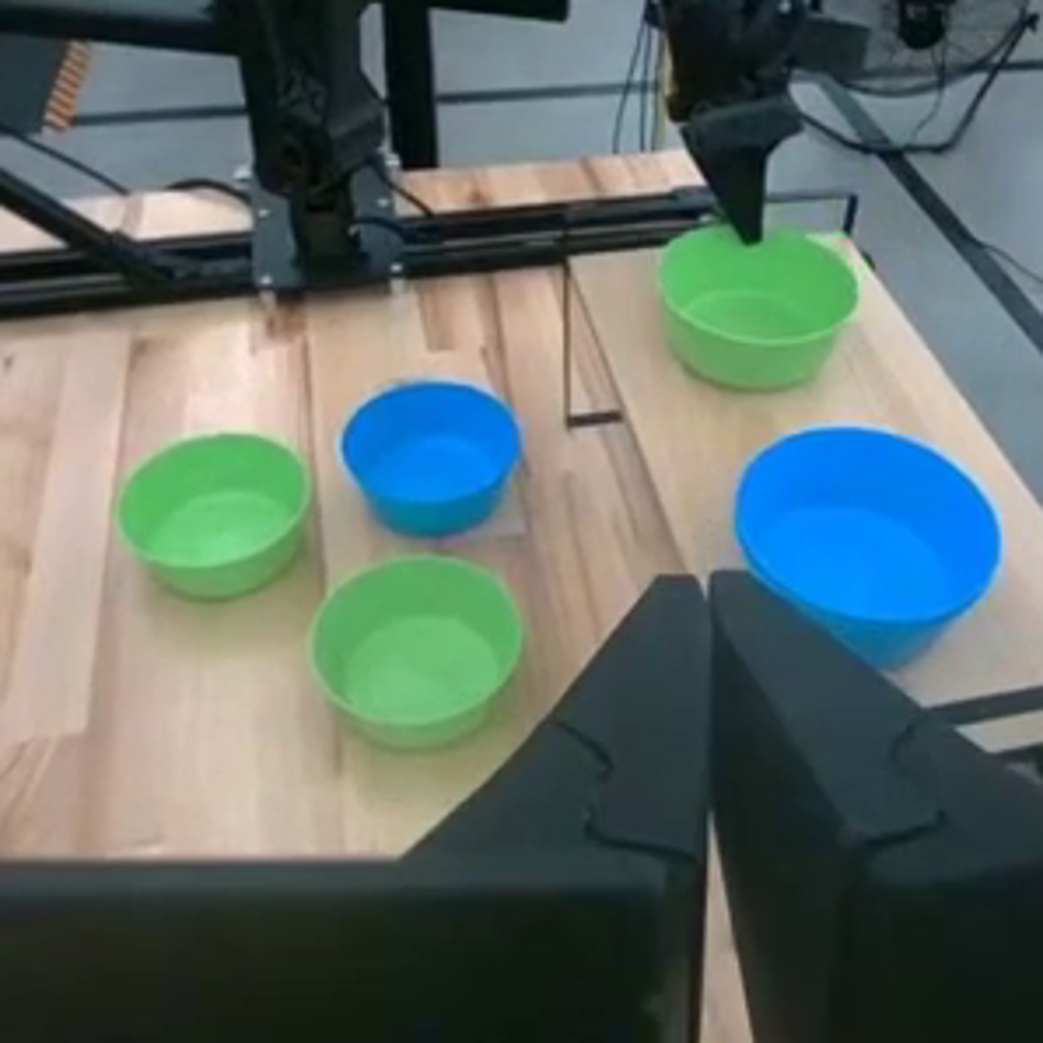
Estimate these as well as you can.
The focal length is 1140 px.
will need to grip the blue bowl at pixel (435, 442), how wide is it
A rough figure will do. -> ~12 centimetres
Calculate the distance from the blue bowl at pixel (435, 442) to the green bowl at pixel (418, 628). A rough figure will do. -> ~17 centimetres
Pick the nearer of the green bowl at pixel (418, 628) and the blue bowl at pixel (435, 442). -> the green bowl
